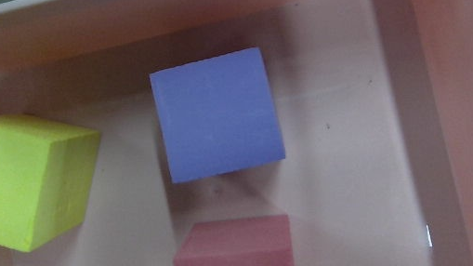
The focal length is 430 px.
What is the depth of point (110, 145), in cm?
29.3
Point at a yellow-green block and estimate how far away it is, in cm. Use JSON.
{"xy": [17, 180], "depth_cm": 23.5}
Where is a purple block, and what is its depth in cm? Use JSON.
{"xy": [216, 113], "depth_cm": 22.6}
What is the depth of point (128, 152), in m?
0.291
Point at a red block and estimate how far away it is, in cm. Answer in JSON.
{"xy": [235, 264], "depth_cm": 22.4}
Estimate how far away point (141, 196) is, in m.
0.290
